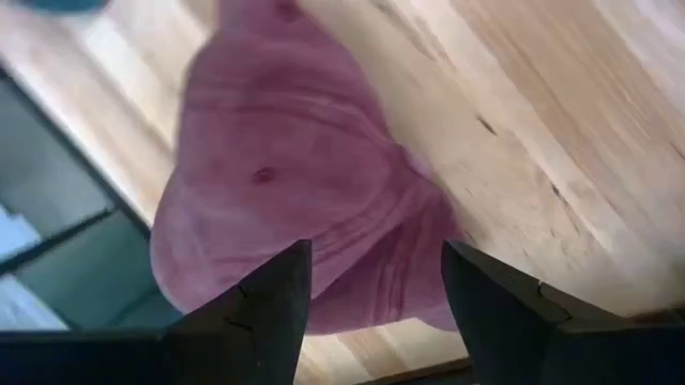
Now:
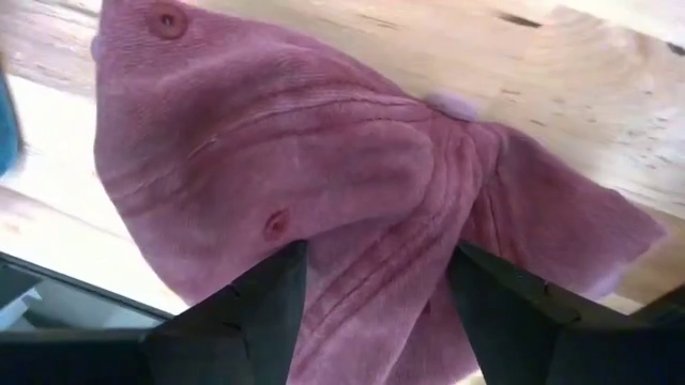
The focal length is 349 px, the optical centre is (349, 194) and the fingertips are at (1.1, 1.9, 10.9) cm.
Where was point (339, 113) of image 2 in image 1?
[352, 125]
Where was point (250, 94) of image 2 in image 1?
[309, 83]
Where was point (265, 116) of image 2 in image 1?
[309, 101]
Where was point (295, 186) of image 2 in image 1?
[298, 156]
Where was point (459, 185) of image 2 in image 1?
[391, 208]
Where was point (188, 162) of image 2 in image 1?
[247, 99]
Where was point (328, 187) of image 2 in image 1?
[317, 169]
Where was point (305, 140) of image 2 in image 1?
[322, 129]
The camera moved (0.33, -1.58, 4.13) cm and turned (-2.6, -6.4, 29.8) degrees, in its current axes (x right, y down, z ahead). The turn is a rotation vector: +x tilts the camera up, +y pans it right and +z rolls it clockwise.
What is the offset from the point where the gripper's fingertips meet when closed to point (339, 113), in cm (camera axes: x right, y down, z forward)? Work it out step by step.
Same point in image 1: (352, 125)
Lens distortion: small
Corrected for the turn = (352, 125) rotated by (2.6, 6.4, -29.8) degrees = (350, 107)
Disparity in x = 350 - 339 = 11 px
Pixels from centre = 350 - 349 = 1 px
Depth = (focal length * move right - pixels from centre * move ahead) / disparity = (349 * 0.33 - 1 * 4.13) / 11 = (115.17 - 4.13) / 11 = 111.04 / 11 = 10.1 cm
Right of the camera = (x - centre x) * depth / focal length = (339 - 349) * 10.1 / 349 = -0.3 cm
Down from the camera = (y - centre y) * depth / focal length = (113 - 194) * 10.1 / 349 = -2.3 cm
Offset = (right, down, depth) - fingertips = (-0.3, -2.3, 10.1) - (1.1, 1.9, 10.9) = (-1.4, -4.2, -0.8) cm
Between the fingers? no
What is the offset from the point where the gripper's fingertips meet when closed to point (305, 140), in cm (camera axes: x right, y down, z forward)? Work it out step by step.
Same point in image 1: (322, 129)
Lens distortion: small
Corrected for the turn = (322, 129) rotated by (2.6, 6.4, -29.8) degrees = (326, 126)
Disparity in x = 326 - 305 = 21 px
Pixels from centre = 326 - 349 = -23 px
Depth = (focal length * move right - pixels from centre * move ahead) / disparity = (349 * 0.33 - (-23) * 4.13) / 21 = (115.17 - (-94.99)) / 21 = 210.16 / 21 = 10.0 cm
Right of the camera = (x - centre x) * depth / focal length = (305 - 349) * 10.0 / 349 = -1.3 cm
Down from the camera = (y - centre y) * depth / focal length = (140 - 194) * 10.0 / 349 = -1.5 cm
Offset = (right, down, depth) - fingertips = (-1.3, -1.5, 10.0) - (1.1, 1.9, 10.9) = (-2.4, -3.4, -0.9) cm
Between the fingers? no
